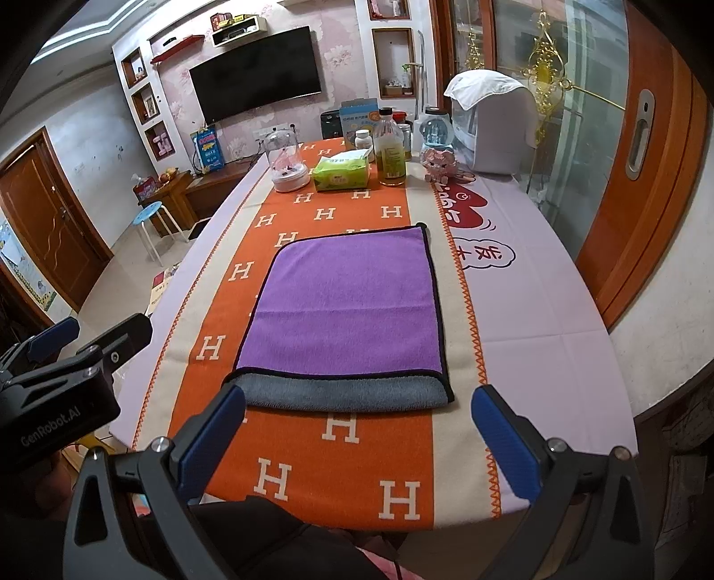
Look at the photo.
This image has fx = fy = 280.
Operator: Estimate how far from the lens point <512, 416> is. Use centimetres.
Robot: ~8.4 centimetres.
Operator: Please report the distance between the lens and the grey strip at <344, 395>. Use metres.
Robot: ~0.321 metres.
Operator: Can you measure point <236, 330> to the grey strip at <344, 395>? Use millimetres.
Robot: ~221 millimetres.
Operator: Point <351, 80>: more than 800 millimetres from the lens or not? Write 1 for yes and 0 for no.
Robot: 1
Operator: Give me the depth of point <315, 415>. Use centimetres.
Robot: ~32.1 centimetres.
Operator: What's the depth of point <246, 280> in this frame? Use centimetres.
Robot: ~49.6 centimetres.
